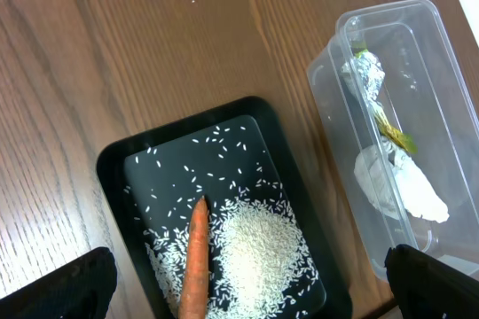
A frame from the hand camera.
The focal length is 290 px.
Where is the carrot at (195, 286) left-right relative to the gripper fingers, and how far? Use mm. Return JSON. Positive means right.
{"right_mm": -53}
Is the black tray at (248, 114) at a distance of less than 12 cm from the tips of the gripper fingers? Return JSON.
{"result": false}
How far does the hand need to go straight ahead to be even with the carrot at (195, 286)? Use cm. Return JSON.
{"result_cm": 13.0}
